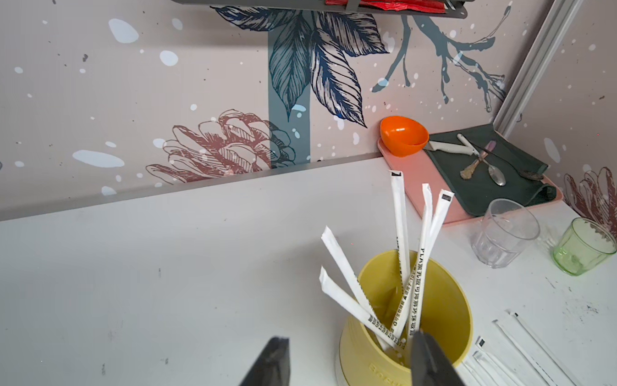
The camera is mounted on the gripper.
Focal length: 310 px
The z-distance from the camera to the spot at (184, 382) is 38.7cm.
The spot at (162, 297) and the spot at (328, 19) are 47.9cm apart.
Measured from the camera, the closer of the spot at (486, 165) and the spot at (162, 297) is the spot at (162, 297).
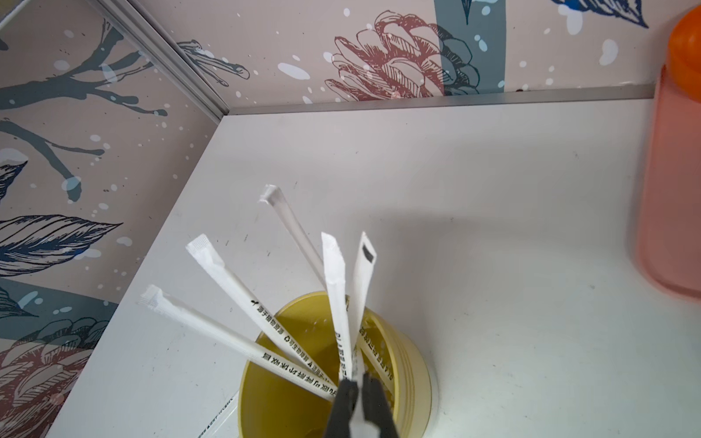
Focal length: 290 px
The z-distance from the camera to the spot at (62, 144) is 52.4cm.
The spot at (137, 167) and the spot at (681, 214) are 83.7cm apart.
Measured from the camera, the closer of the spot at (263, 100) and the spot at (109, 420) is the spot at (109, 420).
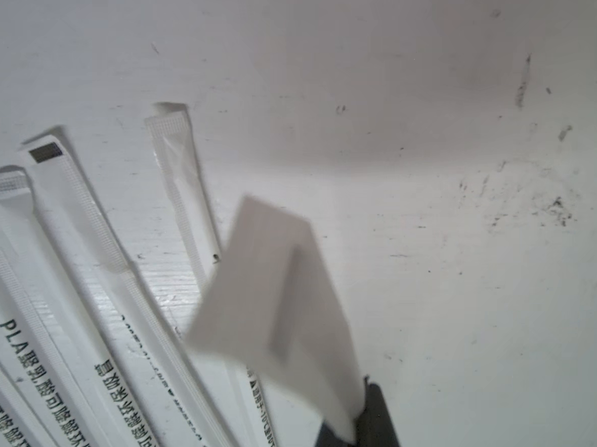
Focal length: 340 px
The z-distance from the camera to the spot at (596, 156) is 14.9cm.
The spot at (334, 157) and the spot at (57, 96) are 10.5cm apart.
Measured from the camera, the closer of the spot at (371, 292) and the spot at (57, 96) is the spot at (57, 96).
